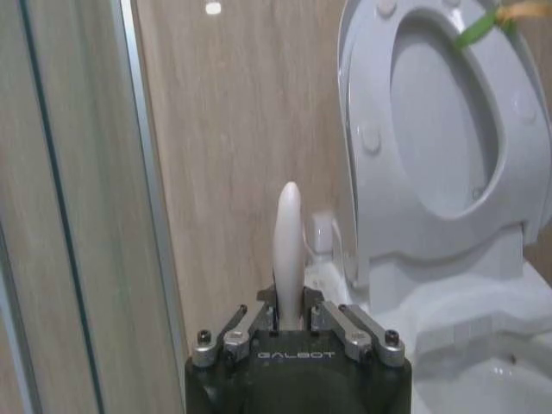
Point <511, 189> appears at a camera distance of 0.513 m.
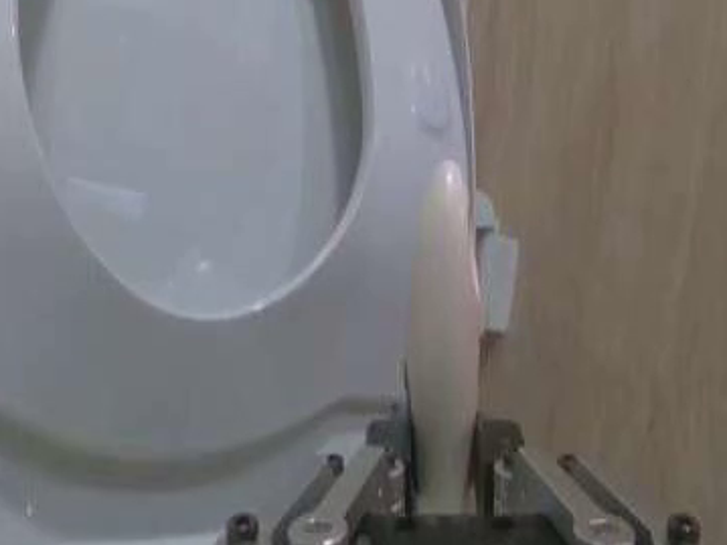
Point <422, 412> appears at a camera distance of 0.200 m.
